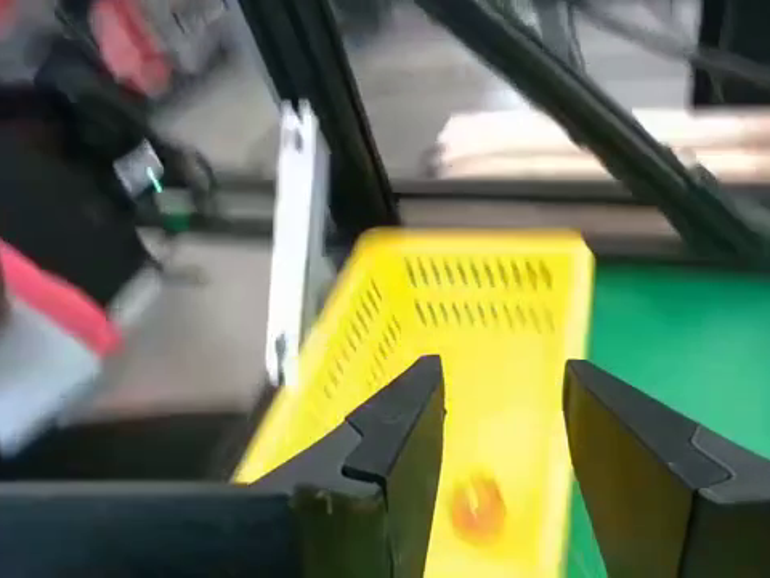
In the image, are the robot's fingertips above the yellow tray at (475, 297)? No.
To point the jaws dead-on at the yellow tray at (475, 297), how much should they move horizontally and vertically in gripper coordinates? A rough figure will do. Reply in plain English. The in-plane displacement from the gripper axis to the yellow tray at (475, 297) amounts to 3 mm left and 40 mm down.
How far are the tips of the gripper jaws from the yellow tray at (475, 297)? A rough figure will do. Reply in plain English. The yellow tray at (475, 297) sits 154 mm from the gripper's fingertips.
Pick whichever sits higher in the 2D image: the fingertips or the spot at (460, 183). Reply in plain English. The spot at (460, 183) is higher in the 2D image.
